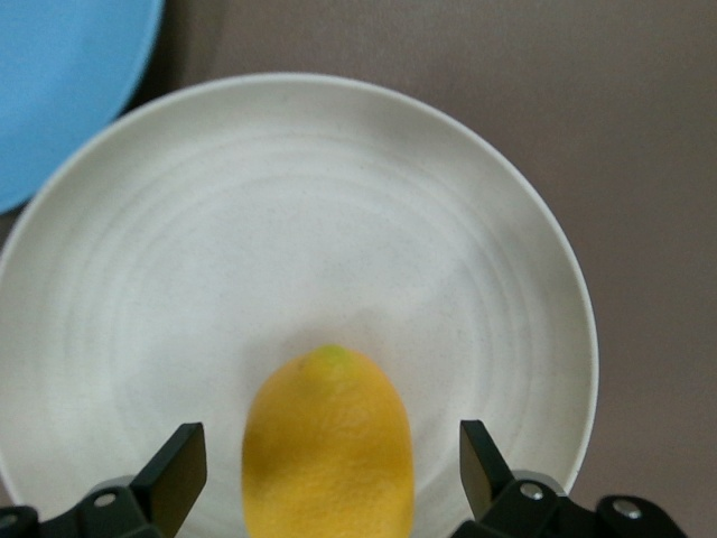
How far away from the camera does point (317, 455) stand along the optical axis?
12.8 centimetres

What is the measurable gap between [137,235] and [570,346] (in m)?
0.17

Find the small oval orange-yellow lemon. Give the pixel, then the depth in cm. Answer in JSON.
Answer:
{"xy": [328, 450], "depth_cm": 12.8}

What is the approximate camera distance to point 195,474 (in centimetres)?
14.0

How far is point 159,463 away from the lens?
0.12m

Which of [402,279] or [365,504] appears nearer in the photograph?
[365,504]

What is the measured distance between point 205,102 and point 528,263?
126 mm

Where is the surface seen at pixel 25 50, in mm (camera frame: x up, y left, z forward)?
(77, 117, 150)

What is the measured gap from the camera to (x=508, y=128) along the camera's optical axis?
0.17 meters

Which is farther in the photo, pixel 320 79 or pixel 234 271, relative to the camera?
pixel 234 271

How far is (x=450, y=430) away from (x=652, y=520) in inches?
3.75

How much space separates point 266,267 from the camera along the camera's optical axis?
0.17 metres

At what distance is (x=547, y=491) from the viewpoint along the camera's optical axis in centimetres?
10.3

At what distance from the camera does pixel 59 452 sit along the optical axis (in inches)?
6.33

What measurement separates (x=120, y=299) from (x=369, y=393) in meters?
0.10

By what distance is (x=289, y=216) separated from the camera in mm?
170

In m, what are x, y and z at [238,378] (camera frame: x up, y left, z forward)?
(-0.045, 0.051, 0.179)

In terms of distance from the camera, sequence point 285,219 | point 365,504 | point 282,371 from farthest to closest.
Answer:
1. point 285,219
2. point 282,371
3. point 365,504
